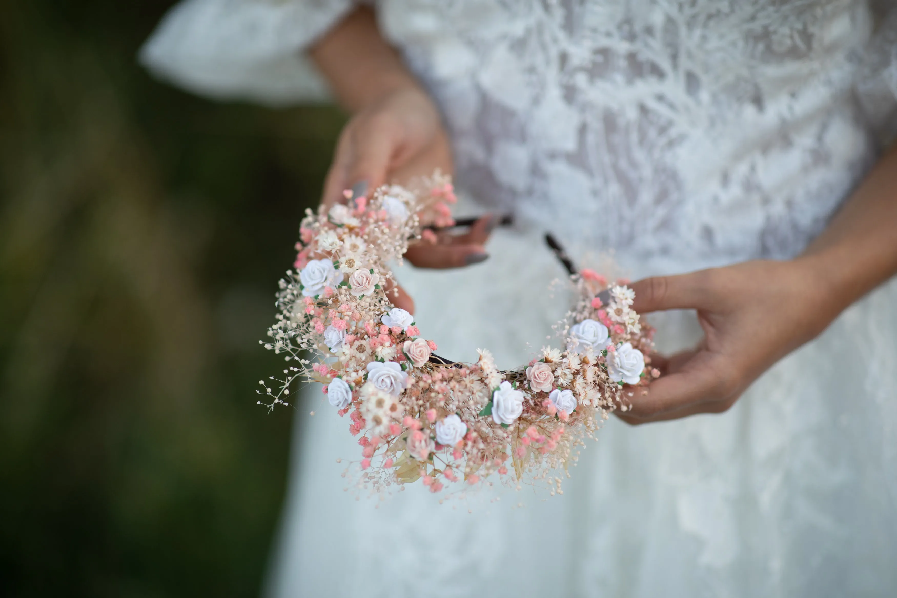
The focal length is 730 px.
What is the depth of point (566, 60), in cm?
48.5
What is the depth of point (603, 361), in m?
0.39
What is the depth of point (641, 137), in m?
0.48
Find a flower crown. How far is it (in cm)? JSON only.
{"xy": [427, 385], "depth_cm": 37.0}
